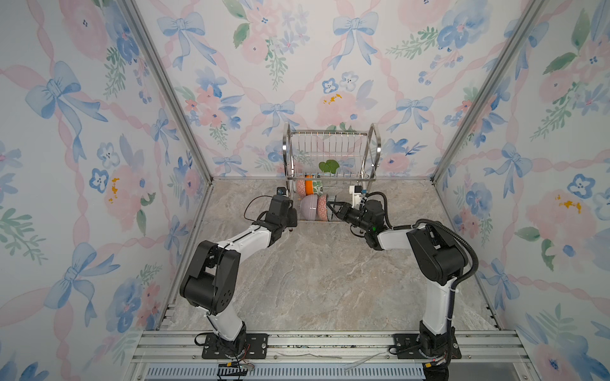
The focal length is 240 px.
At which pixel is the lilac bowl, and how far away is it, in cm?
(309, 204), 94.2 cm
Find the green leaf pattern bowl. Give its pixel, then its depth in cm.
(318, 186), 111.7 cm
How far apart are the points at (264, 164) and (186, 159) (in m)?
0.354
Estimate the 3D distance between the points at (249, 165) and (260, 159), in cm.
7.3
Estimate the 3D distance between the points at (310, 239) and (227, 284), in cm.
55.8
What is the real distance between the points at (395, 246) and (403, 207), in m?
0.468
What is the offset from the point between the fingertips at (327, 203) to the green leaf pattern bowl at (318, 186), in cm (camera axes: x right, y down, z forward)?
-2.9, -7.9, 17.6
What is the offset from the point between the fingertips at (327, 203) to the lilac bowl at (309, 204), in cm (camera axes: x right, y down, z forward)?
-7.3, 0.6, 0.1
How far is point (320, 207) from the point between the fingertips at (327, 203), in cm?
3.3
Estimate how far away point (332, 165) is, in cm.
89.1
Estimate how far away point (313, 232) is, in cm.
102.8
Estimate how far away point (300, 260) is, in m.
0.947
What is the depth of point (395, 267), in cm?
92.9
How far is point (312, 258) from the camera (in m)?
0.950
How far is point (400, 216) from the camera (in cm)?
108.9
